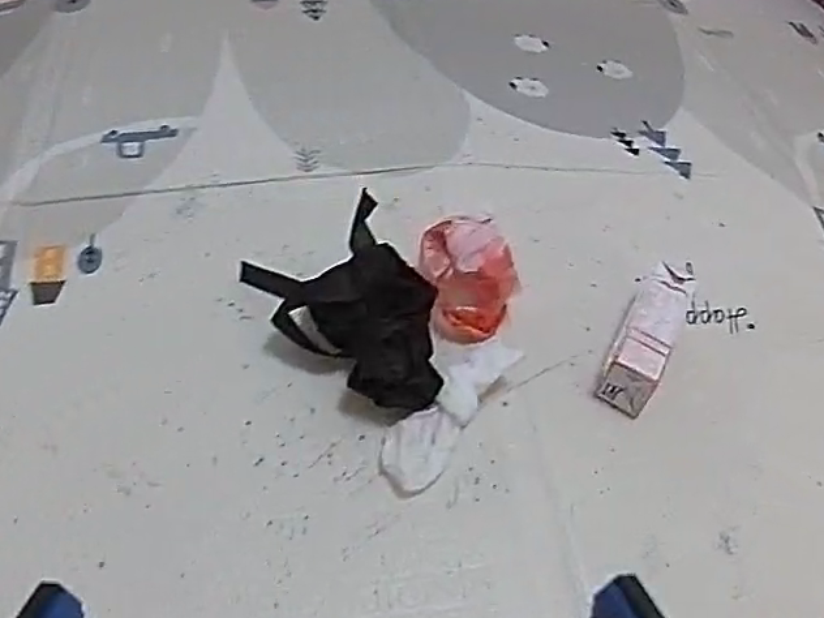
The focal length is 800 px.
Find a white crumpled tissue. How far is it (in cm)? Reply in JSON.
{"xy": [437, 428], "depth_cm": 53.9}
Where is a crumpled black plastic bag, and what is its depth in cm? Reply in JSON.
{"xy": [378, 323], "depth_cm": 53.3}
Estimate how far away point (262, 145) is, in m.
0.708
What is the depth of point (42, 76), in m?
0.778
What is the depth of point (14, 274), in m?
0.612
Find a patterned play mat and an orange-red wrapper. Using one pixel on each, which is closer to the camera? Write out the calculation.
Patterned play mat: pixel (202, 584), depth ~ 48.5 cm
Orange-red wrapper: pixel (470, 278), depth ~ 56.4 cm
Depths: 48.5 < 56.4
Answer: patterned play mat
